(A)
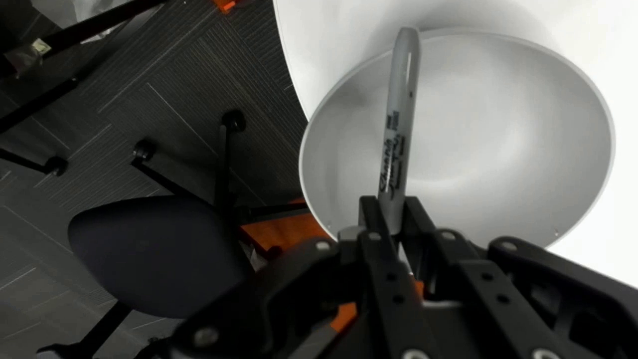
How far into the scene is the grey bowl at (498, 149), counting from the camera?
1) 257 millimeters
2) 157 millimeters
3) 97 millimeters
1)
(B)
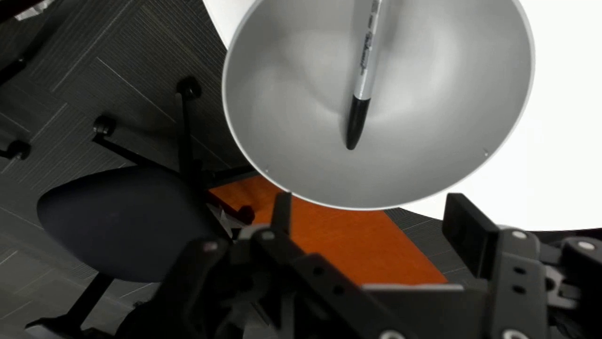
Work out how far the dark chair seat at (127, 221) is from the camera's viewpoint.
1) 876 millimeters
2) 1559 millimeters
1)
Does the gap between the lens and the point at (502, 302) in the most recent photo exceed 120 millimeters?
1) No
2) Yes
1)
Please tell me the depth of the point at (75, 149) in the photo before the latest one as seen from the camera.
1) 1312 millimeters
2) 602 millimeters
1)
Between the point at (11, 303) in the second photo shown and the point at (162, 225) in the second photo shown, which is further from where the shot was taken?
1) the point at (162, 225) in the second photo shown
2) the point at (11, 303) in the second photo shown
2)
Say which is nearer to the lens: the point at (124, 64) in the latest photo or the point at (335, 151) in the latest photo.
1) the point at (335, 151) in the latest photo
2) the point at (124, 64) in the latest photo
1)
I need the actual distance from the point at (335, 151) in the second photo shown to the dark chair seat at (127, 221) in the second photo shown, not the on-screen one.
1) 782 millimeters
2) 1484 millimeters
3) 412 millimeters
1)
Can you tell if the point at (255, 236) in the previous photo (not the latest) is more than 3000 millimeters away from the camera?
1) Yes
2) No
2)
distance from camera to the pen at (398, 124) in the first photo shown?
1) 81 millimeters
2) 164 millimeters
2)
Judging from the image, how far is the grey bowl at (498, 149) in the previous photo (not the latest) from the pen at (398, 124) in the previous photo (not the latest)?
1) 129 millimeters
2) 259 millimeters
1)
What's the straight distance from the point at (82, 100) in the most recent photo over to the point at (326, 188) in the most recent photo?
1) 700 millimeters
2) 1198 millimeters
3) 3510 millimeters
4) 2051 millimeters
2)
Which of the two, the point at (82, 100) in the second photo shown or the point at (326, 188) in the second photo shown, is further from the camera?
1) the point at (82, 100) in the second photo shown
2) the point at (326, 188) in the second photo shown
1)
